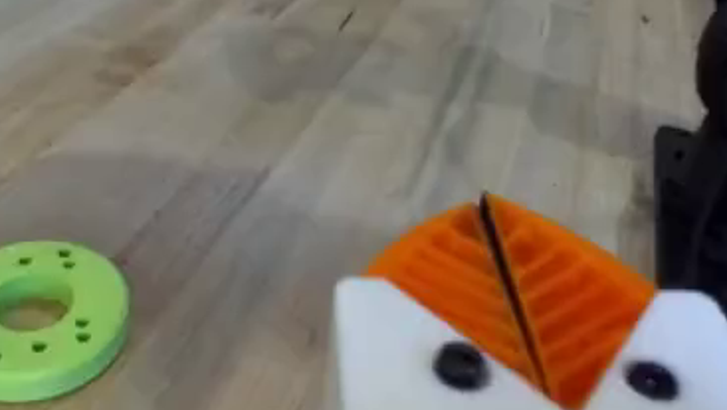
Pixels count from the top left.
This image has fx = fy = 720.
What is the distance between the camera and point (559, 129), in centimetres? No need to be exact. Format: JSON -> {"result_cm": 57}
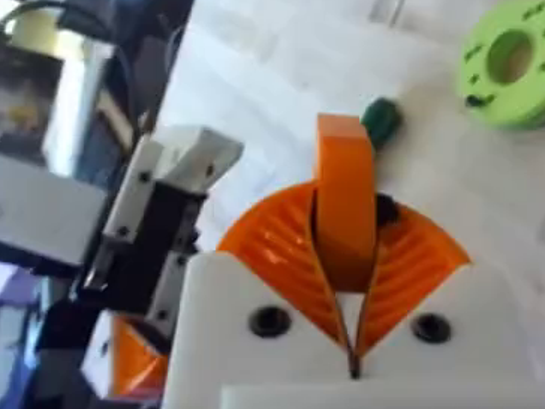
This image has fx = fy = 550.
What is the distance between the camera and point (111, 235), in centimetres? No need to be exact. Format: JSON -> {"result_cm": 37}
